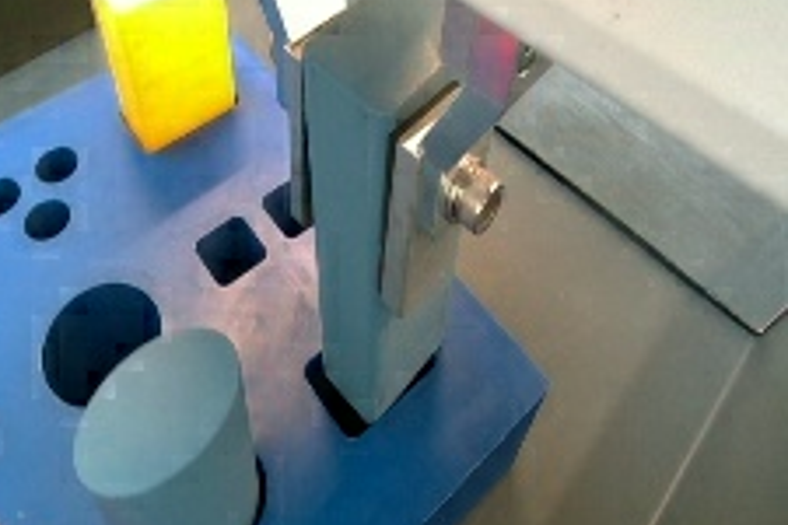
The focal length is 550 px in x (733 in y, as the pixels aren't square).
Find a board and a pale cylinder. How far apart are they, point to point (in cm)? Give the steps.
Board: pixel (418, 460), depth ~ 18.3 cm
Pale cylinder: pixel (166, 460), depth ~ 12.7 cm
Difference across the image ~ 6.8 cm
Depth difference = 18.3 - 12.7 = 5.6 cm
Total distance = sqrt(difference across the image**2 + depth difference**2) = sqrt(6.8**2 + 5.6**2) = 8.8 cm
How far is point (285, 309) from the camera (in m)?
0.21
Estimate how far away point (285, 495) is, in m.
0.18
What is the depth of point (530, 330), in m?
0.27
